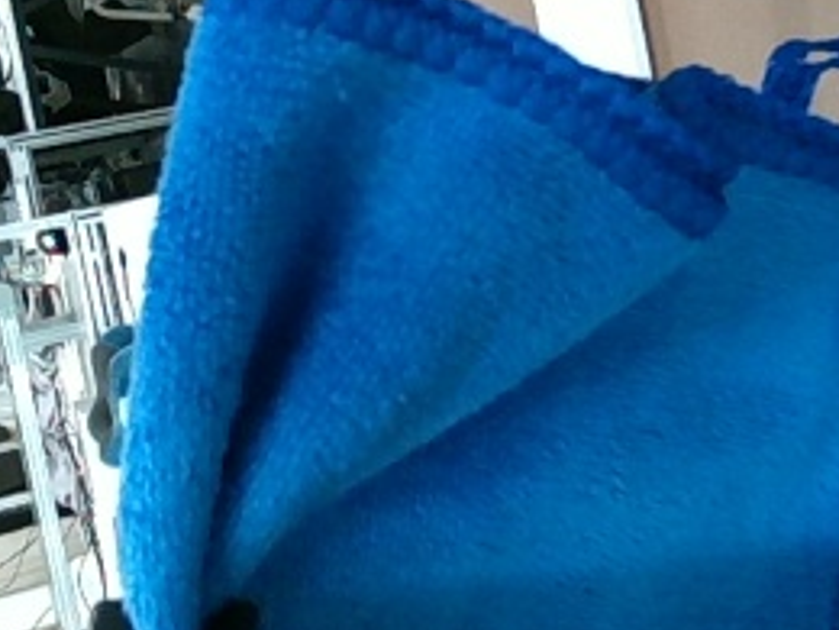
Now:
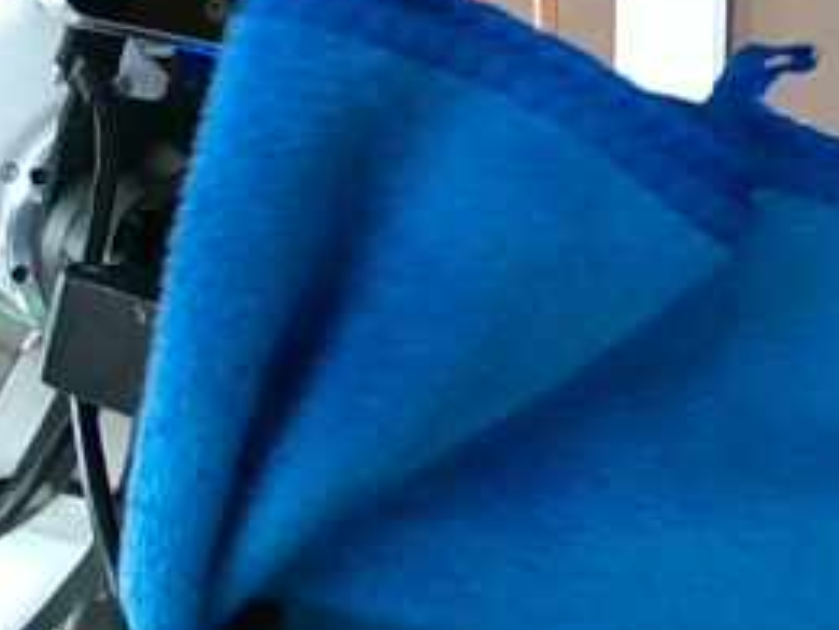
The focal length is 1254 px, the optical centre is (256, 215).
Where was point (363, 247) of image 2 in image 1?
moved
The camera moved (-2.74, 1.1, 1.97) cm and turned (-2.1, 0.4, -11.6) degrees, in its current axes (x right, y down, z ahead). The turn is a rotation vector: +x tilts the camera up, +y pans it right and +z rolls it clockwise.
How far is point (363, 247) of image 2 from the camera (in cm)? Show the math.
In image 1: it moved, so can't triangulate
Estimated depth: about 15.2 cm
